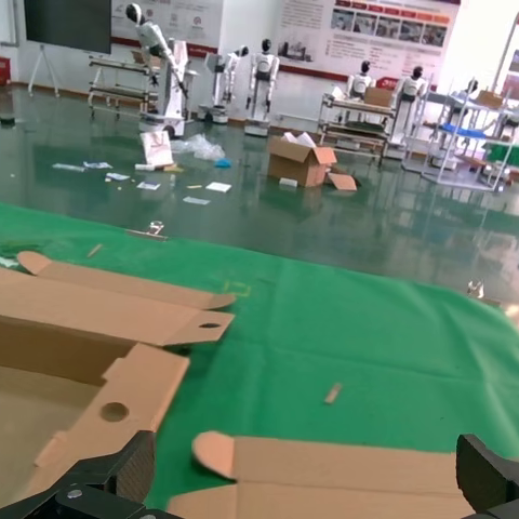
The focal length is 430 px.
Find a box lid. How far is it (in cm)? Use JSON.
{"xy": [43, 267], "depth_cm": 58.3}
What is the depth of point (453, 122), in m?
5.174
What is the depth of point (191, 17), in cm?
561.6
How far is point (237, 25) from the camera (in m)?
5.623
